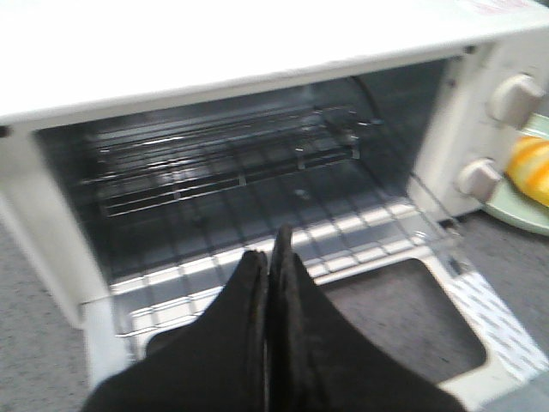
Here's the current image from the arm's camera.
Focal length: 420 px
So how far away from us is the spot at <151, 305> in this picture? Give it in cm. 29.5cm
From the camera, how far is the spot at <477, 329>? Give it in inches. 11.7in
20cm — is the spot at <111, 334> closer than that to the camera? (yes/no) No
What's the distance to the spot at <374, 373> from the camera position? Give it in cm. 6.2cm
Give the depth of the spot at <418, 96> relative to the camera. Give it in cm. 32.7cm
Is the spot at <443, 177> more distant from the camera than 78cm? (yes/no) No
